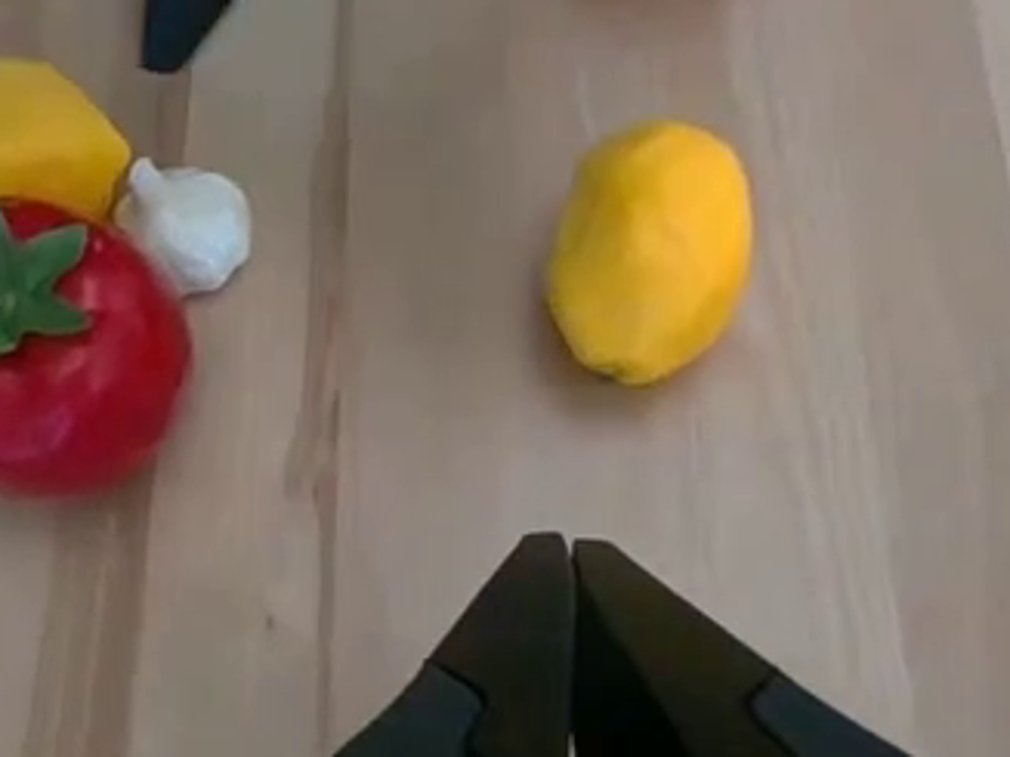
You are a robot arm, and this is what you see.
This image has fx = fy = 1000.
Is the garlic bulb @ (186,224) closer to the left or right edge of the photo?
Left

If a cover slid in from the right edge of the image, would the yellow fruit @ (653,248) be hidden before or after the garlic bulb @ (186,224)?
Before

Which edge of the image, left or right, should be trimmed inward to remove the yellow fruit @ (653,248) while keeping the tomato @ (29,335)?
Right

